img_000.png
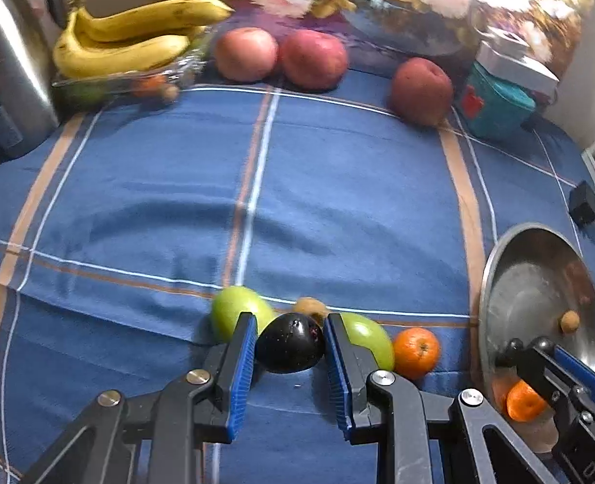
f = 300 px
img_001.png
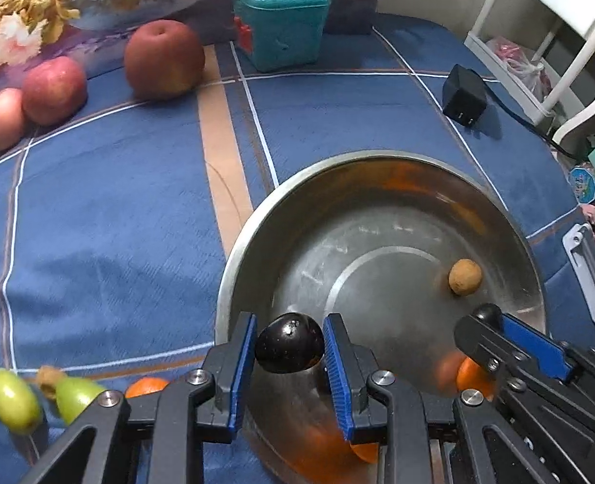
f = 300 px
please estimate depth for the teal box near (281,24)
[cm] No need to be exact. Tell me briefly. Depth: 21 cm.
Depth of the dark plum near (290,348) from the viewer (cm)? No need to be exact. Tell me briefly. About 11 cm.
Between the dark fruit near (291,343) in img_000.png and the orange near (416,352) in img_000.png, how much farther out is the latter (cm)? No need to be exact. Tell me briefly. 7 cm.
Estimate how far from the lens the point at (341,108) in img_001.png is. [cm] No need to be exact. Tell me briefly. About 24 cm from the camera.
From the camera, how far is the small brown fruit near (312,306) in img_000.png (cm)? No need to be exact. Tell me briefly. About 18 cm.
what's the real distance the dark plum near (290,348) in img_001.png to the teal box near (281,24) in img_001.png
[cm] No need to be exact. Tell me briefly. About 25 cm.
